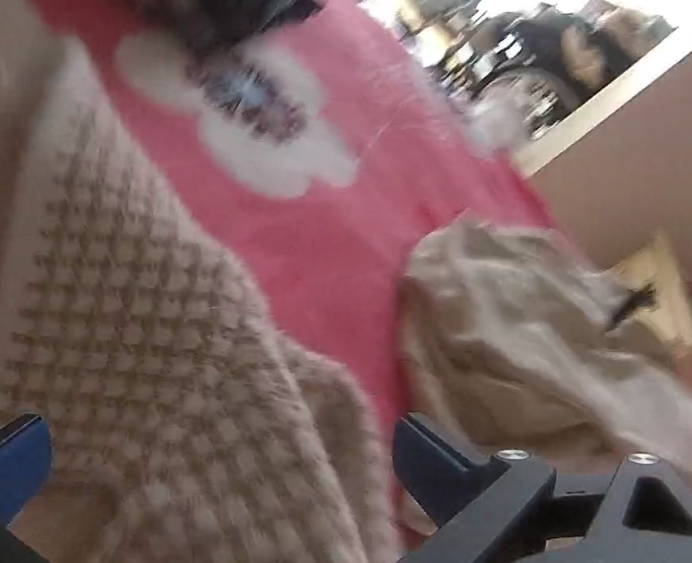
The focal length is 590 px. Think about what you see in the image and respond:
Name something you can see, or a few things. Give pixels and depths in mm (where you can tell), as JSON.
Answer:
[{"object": "sweater", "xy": [149, 292]}, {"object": "bed", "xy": [402, 131], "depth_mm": 690}]

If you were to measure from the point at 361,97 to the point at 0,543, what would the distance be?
0.651m

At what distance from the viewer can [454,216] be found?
673 mm

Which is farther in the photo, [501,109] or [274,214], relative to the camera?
[501,109]

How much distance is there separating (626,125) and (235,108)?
153.8 cm

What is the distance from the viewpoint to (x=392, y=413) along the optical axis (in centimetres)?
42.0

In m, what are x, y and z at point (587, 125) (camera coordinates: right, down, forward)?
(0.775, -0.473, 1.715)

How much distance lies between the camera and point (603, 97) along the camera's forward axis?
1774mm

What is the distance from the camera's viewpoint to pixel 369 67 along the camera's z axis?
0.727 metres

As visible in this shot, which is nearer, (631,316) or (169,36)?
(169,36)

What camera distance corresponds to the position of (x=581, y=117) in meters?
1.809

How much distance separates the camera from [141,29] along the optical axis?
441mm

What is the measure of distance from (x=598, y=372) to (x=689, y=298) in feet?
3.786

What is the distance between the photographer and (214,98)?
0.459 metres

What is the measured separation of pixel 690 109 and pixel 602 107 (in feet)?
0.980

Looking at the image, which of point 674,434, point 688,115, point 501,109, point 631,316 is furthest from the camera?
point 501,109

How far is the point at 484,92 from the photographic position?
6.961 feet

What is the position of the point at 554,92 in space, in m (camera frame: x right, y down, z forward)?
(0.785, -0.671, 2.001)
